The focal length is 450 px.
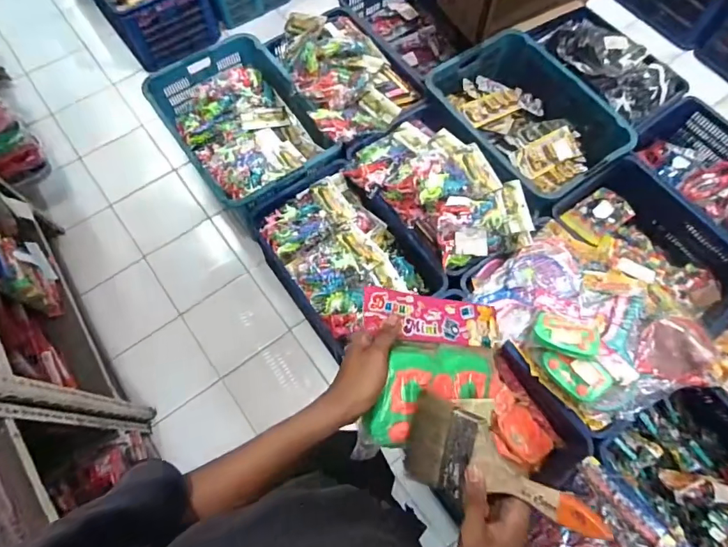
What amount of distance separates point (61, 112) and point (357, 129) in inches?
61.54

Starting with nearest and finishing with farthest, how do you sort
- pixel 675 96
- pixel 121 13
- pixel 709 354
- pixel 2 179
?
pixel 709 354
pixel 2 179
pixel 675 96
pixel 121 13

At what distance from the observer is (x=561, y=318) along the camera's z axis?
1.348m

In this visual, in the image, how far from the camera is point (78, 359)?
4.877 ft

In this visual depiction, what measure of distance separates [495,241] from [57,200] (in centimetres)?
180.5

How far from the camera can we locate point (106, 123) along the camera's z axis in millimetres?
2159

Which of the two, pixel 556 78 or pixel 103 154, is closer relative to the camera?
pixel 556 78

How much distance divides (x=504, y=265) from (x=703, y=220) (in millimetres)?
780

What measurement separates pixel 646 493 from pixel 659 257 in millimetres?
837

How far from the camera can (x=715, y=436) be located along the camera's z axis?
1399mm

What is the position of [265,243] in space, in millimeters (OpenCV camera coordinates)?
(-343, -106, 1561)

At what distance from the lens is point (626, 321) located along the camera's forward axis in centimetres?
136.5

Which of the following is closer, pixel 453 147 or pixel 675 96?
pixel 453 147

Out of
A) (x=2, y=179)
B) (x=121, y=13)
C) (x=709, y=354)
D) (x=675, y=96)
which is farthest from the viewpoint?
(x=121, y=13)

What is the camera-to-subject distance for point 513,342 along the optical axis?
4.495ft

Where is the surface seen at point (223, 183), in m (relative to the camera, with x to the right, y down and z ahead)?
(-0.514, -0.332, 1.646)

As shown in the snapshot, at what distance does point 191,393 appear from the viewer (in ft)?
5.361

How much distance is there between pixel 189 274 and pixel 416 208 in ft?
3.242

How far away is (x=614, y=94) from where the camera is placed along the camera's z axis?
180.5cm

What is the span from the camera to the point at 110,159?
6.702 feet

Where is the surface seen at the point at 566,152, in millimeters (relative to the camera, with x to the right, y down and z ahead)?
(778, -466, 1727)

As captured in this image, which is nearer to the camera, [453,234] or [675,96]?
[453,234]

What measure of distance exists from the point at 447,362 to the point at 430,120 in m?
1.378
